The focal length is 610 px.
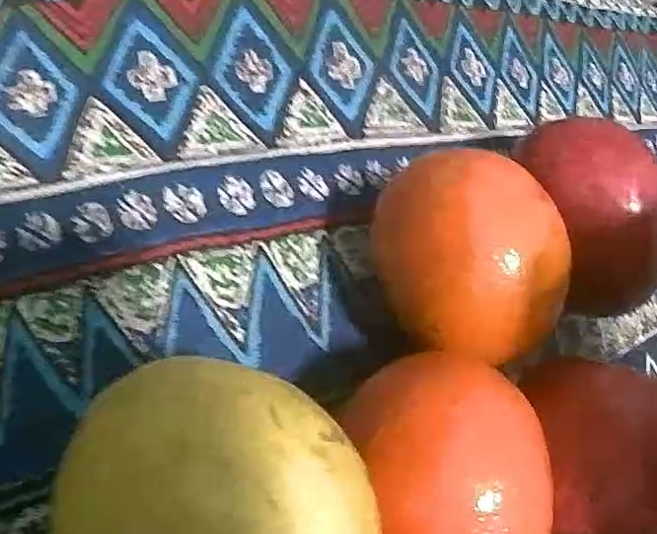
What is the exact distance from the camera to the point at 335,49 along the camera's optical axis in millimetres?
207

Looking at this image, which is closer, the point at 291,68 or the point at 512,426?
the point at 512,426

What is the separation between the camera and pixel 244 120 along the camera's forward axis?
0.18 meters

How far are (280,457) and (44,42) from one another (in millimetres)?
133

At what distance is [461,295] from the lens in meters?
0.15

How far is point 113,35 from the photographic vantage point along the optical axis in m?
0.16

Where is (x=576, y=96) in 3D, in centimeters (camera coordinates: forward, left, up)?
(29.4, -13.5, 9.3)

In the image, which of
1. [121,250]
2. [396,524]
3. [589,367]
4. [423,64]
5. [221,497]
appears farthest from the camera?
[423,64]

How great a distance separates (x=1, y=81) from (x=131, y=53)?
1.56 inches

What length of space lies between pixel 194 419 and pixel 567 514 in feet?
0.40

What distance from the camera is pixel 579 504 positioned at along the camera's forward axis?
156mm

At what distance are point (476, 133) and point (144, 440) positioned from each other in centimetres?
19.7

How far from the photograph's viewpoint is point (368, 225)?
0.20 metres

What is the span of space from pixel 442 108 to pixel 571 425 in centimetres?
13.0

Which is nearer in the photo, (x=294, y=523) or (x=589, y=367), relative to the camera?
(x=294, y=523)

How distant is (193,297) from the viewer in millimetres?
160

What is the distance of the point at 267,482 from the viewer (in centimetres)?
9.0

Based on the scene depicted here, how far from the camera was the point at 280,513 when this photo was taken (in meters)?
0.09

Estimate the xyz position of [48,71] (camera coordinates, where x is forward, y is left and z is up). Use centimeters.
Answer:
(15.2, 7.4, 5.9)

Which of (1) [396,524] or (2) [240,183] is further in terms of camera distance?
(2) [240,183]

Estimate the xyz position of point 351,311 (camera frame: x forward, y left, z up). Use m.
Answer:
(0.188, -0.007, -0.014)

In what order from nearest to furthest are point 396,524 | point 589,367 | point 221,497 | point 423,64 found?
1. point 221,497
2. point 396,524
3. point 589,367
4. point 423,64

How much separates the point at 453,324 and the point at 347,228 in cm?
5.7
